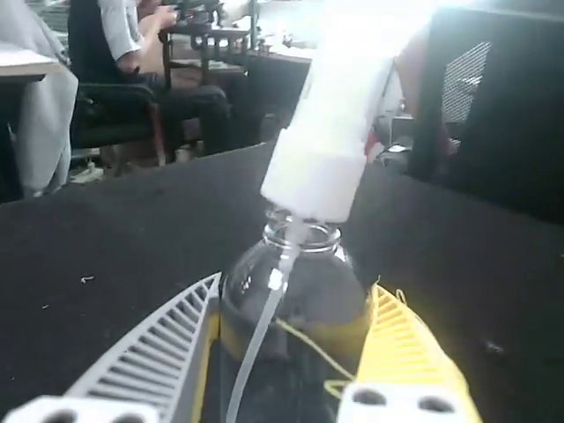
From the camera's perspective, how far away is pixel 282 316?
0.337 feet

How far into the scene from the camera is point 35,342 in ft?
0.705

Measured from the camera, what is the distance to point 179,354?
0.308 ft

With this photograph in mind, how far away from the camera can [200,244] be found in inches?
12.27

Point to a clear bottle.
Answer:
[295, 292]

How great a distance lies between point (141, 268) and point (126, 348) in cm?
19.5

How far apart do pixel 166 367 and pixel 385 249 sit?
0.265 meters

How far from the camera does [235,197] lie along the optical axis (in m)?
0.396

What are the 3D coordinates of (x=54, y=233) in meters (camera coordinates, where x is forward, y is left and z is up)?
(0.316, 0.171, -0.022)

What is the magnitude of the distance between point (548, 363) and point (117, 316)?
0.817 ft

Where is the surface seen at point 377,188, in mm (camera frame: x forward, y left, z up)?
(448, -118, 21)

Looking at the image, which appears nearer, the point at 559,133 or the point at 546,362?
the point at 546,362

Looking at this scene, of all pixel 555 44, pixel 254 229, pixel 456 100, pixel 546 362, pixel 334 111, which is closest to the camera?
pixel 334 111

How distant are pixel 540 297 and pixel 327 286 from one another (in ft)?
0.841

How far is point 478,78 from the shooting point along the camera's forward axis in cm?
51.4

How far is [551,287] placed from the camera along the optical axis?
29.7 cm

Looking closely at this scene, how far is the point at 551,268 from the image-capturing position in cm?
32.3

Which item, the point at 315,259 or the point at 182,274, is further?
the point at 182,274
